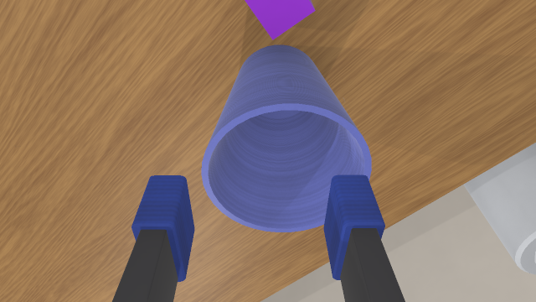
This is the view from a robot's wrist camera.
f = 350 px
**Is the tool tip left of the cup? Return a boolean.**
true

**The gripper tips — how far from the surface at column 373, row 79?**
15.8 cm

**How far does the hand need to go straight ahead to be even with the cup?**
10.5 cm

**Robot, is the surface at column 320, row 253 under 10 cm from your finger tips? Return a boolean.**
false

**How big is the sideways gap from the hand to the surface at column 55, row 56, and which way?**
12.6 cm left

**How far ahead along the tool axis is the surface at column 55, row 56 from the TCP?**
13.7 cm

